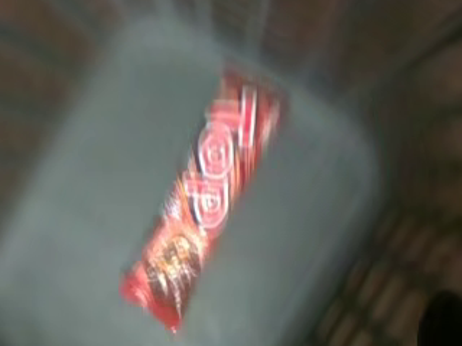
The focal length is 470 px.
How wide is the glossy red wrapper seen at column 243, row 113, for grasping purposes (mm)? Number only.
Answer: 45
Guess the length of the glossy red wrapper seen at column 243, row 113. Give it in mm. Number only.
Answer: 188
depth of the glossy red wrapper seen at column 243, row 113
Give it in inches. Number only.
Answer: 13.3
